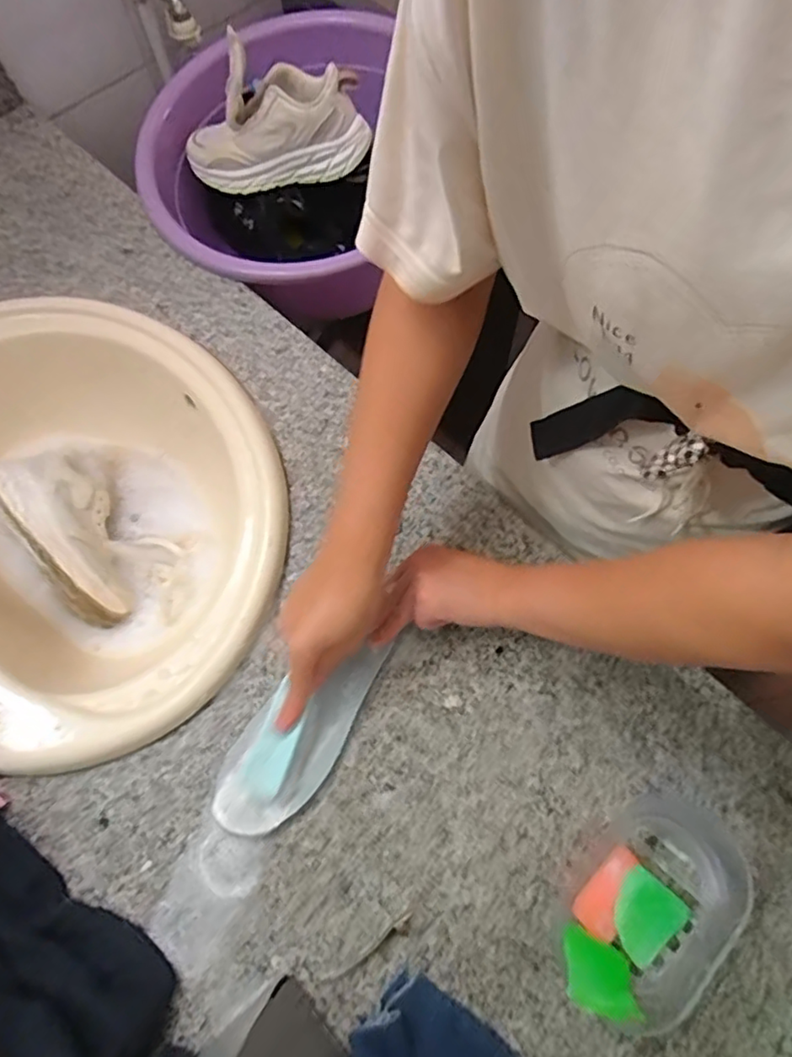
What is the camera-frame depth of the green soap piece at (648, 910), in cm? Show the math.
Edge pixels: (682, 899), (628, 957)
True size parallel to the image plane ~ 5.8 cm
Apparent size = sqrt((682 - 628)**2 + (957 - 899)**2) = 79 px
Focal length ~ 600 px
Depth = focal length * true size / apparent size = 600 * 5.8 / 79 = 44.1 cm
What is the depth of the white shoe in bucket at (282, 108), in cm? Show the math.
Edge pixels: (225, 97), (371, 145)
True size parallel to the image plane ~ 19.2 cm
Apparent size = sqrt((371 - 225)**2 + (145 - 97)**2) = 154 px
Depth = focal length * true size / apparent size = 600 * 19.2 / 154 = 74.8 cm
